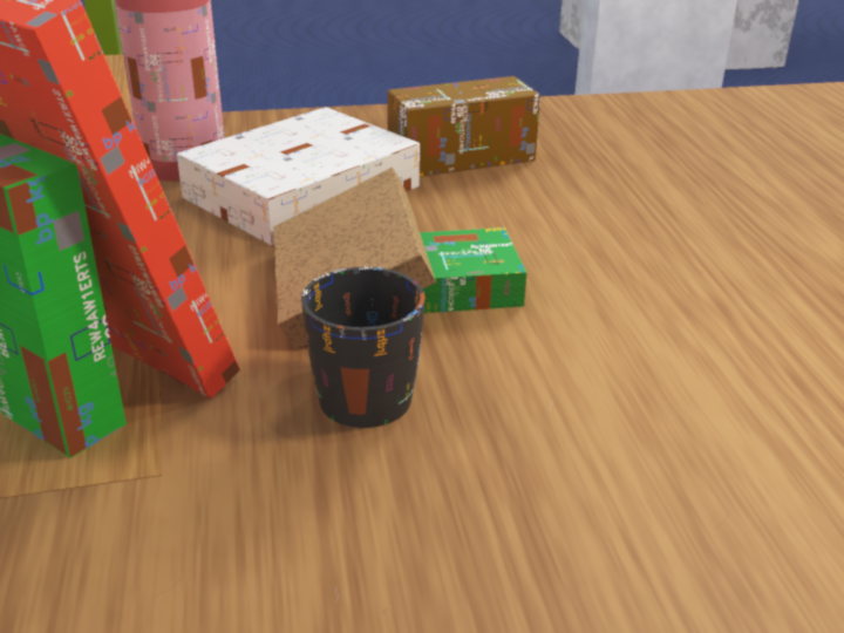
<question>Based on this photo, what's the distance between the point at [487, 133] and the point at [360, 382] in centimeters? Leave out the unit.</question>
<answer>32</answer>
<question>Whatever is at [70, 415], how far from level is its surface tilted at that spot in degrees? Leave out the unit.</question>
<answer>90</answer>
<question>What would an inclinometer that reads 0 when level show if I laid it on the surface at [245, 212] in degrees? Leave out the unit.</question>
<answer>90</answer>
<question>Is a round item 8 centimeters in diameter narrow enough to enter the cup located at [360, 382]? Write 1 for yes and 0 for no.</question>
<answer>0</answer>
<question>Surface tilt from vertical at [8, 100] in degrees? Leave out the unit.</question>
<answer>16</answer>
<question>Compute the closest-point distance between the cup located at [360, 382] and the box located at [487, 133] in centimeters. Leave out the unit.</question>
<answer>24</answer>
